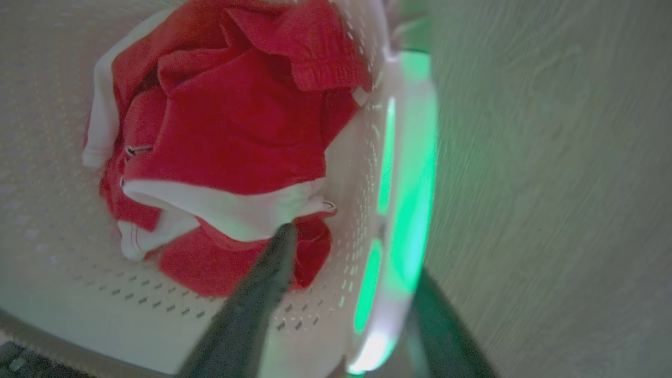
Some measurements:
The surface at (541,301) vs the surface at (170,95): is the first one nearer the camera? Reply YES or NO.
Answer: NO
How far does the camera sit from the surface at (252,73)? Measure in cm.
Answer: 16.8 cm
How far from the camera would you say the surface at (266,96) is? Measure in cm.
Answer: 17.2 cm
